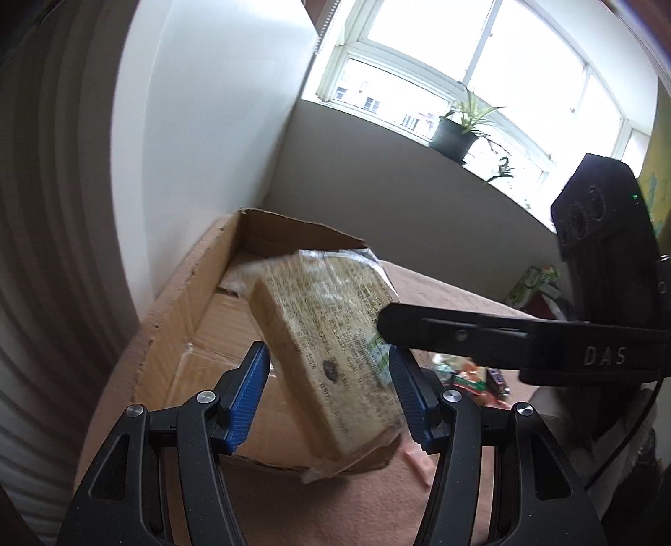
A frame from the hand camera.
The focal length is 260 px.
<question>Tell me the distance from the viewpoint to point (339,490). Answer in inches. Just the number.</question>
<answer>5.8</answer>
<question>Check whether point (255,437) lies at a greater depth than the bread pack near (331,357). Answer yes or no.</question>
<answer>Yes.</answer>
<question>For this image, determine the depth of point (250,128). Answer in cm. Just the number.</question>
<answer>36.6</answer>
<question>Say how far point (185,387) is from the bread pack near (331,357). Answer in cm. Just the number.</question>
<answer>14.1</answer>
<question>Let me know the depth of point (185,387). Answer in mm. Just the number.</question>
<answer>167</answer>
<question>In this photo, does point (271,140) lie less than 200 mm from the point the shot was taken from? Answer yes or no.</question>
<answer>No.</answer>
